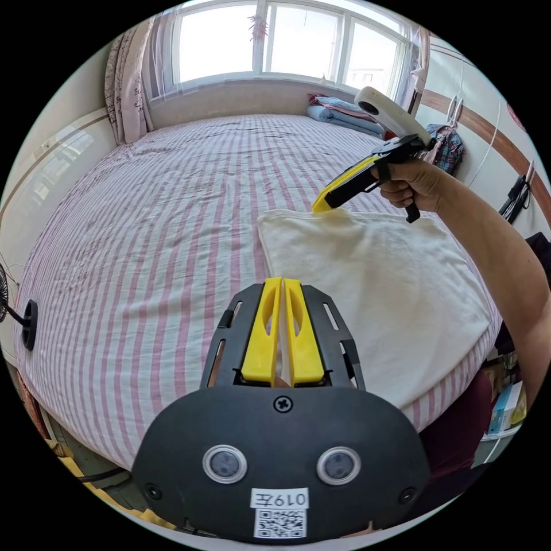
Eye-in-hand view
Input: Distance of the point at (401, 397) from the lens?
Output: Looks like 237mm.
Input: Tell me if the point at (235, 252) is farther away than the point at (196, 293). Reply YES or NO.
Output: YES
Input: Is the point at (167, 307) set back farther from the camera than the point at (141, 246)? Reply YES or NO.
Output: NO
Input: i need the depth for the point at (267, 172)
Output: Roughly 652mm from the viewpoint.
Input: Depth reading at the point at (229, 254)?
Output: 414mm from the camera.
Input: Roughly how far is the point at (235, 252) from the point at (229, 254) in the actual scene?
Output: About 17mm apart.
